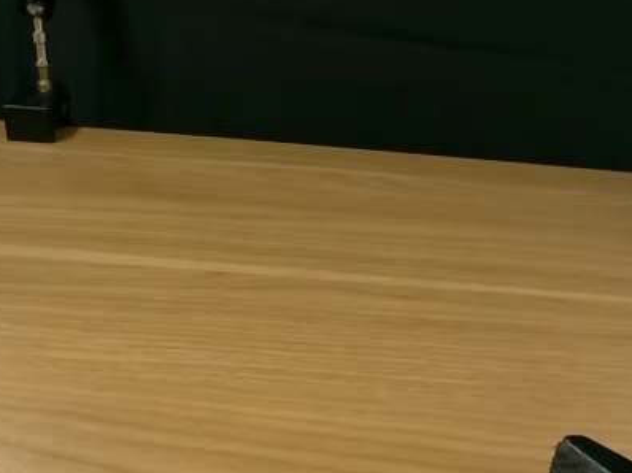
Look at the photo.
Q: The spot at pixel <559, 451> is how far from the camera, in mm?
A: 95
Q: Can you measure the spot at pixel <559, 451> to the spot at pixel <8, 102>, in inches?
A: 22.8
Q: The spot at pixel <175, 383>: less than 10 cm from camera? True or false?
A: false
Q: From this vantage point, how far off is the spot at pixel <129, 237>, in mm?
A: 434
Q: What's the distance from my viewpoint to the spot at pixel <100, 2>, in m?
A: 0.651
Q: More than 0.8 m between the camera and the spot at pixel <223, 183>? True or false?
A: false
